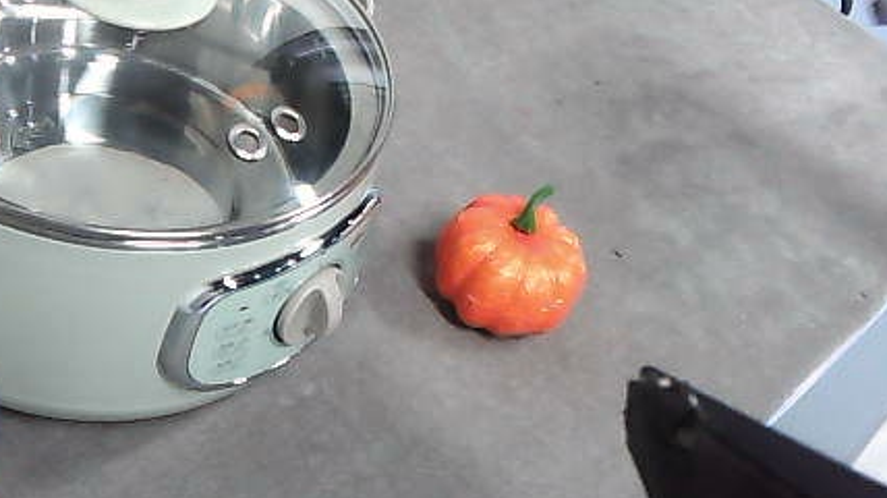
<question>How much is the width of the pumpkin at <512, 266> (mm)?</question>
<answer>Just about 83 mm.</answer>
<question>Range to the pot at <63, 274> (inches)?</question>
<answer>It's 13.3 in away.</answer>
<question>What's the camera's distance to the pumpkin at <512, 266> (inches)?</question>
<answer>Approximately 19.7 in.</answer>
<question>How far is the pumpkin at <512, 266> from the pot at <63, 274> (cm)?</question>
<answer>25.4 cm</answer>
